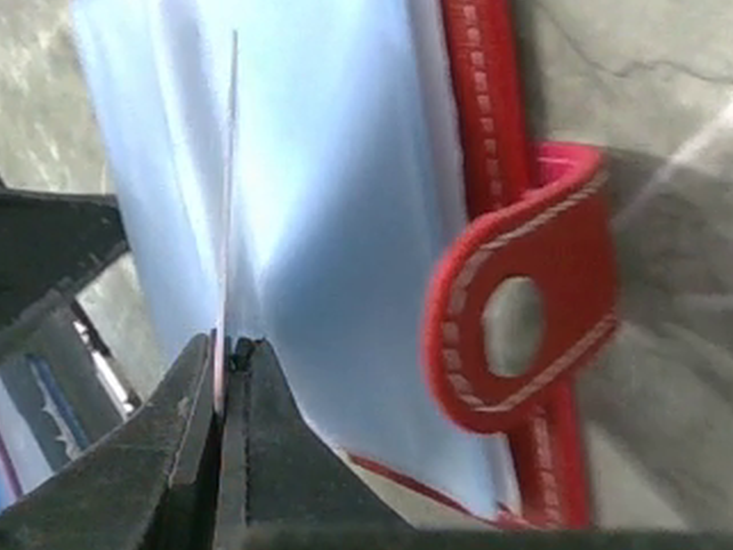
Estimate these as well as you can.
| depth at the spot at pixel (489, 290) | 121 mm |
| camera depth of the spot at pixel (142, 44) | 199 mm |
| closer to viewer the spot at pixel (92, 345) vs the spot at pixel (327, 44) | the spot at pixel (327, 44) |
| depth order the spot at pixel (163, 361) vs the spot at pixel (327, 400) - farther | the spot at pixel (163, 361) |
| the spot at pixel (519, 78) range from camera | 135 mm |
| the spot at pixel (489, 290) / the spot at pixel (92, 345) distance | 252 mm |
